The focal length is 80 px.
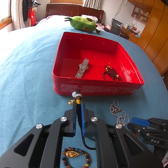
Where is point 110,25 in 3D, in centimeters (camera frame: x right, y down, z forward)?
(95.4, -202.9, 211.3)

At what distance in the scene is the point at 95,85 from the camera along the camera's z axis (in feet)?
0.53

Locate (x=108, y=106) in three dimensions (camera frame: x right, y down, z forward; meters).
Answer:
(0.065, 0.058, 0.196)

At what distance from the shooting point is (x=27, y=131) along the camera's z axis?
114mm

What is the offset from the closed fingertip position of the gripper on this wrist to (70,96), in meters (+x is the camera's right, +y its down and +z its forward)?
(-0.023, -0.006, 0.057)

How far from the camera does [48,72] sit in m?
0.21

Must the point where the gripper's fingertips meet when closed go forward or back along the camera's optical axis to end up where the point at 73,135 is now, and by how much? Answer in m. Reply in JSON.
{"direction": "back", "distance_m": 0.065}

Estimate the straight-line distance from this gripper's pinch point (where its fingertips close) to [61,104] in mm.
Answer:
59

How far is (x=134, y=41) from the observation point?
5.379 ft

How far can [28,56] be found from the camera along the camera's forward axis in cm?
22.7

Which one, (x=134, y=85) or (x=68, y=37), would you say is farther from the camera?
(x=68, y=37)

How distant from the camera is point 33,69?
8.01 inches

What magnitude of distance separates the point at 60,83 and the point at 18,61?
0.21 meters

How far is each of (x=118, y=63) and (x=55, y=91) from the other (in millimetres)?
280

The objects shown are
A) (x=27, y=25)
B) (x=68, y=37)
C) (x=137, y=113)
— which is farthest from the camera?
(x=27, y=25)

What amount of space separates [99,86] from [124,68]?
0.619 feet

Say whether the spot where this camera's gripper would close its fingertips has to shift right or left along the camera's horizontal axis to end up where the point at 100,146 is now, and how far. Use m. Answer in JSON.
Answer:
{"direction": "right", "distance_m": 0.022}

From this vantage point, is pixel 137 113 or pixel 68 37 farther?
pixel 68 37

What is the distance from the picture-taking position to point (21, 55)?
0.738 ft

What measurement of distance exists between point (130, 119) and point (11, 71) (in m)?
0.41

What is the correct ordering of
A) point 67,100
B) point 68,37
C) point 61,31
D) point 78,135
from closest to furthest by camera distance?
1. point 78,135
2. point 67,100
3. point 68,37
4. point 61,31

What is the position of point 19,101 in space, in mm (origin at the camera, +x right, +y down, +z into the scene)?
(-156, 44, 142)

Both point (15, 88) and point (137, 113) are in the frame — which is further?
point (137, 113)

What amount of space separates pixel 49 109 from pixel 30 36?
0.43 metres

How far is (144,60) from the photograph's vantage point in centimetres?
46.1

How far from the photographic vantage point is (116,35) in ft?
1.93

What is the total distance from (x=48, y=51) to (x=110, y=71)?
0.24 metres
